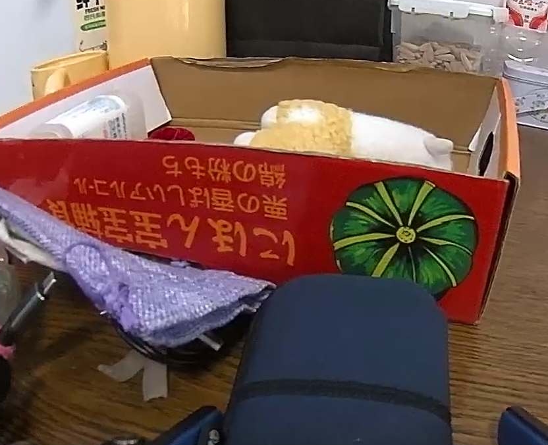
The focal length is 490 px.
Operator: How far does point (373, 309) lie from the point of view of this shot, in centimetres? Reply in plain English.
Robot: The distance from the camera to point (373, 309) is 15.4 cm.
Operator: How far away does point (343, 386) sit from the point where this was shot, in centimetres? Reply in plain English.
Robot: Point (343, 386) is at a depth of 12.6 cm.
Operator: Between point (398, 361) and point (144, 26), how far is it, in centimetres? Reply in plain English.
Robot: The distance from point (144, 26) to point (398, 361) is 47.0 cm.
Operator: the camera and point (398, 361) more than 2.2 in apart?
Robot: Yep.
